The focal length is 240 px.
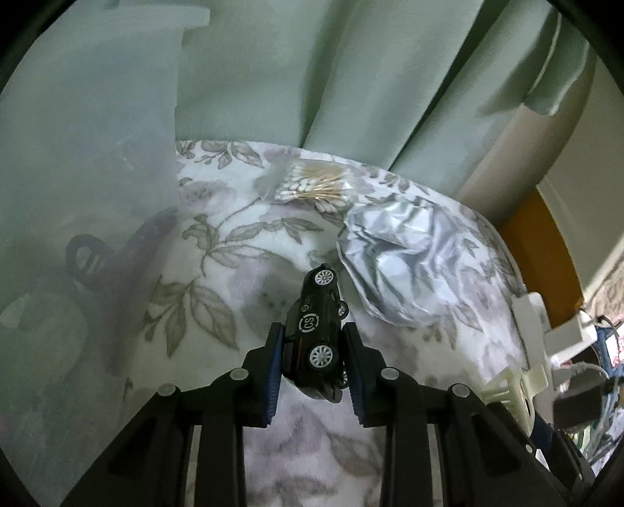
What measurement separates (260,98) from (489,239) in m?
0.35

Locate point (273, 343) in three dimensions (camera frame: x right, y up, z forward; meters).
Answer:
(-0.015, -0.032, 0.097)

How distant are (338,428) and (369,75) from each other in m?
0.28

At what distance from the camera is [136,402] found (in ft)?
0.32

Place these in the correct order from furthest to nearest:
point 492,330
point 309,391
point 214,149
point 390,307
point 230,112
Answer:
1. point 214,149
2. point 230,112
3. point 492,330
4. point 390,307
5. point 309,391

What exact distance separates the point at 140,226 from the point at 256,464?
15.0cm

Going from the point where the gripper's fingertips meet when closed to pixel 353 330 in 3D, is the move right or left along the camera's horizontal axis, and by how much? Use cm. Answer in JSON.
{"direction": "right", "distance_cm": 1.9}

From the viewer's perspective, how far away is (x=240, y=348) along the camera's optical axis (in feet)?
0.45

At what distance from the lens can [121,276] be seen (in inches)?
4.14

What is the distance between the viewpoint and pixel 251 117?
0.23 metres

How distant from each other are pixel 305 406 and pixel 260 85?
0.931ft

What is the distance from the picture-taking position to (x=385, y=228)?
0.14m

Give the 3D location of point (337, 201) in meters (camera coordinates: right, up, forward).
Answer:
(0.025, 0.061, 0.216)

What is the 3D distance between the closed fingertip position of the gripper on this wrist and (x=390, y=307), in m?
0.05

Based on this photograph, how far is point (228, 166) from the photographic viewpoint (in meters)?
0.23

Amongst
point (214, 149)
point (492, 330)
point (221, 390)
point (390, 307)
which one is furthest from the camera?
point (214, 149)

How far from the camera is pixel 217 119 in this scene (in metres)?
0.22

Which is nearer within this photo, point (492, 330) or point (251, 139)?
point (492, 330)

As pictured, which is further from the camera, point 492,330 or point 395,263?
point 492,330

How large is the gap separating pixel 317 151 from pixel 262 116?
7.6 centimetres

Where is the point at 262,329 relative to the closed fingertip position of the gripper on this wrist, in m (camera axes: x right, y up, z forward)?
(-0.030, -0.005, 0.016)

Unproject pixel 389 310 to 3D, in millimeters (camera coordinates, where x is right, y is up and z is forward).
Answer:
(49, -27, 142)

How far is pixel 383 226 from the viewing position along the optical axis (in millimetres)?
138

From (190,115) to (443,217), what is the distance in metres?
0.28

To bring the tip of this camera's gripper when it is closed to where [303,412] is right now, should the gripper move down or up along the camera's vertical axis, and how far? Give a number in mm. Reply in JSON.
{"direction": "down", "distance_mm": 50}

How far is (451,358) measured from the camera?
0.16 m
